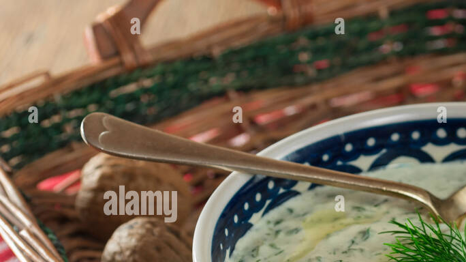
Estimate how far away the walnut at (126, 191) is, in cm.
78.0
